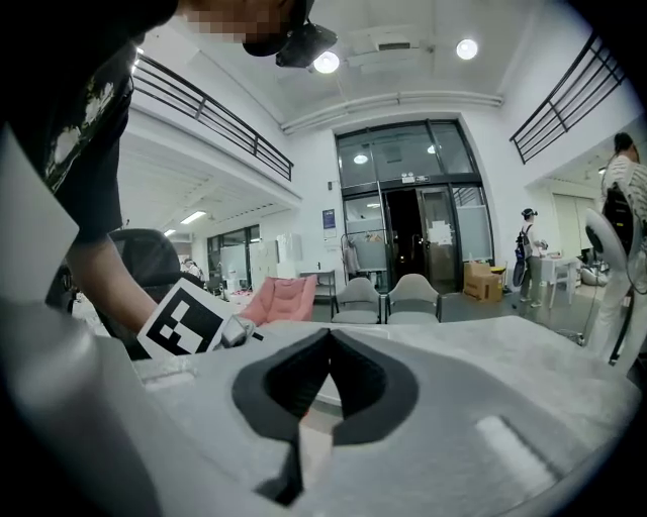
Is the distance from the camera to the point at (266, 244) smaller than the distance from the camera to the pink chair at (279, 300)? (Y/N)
N

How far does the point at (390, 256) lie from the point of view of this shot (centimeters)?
357.6 centimeters

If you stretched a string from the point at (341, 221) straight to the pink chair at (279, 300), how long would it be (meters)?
2.597 meters

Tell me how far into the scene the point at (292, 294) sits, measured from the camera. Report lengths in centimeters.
162.0 centimeters

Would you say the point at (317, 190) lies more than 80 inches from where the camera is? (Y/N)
Y

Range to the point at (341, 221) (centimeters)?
370.3 centimeters

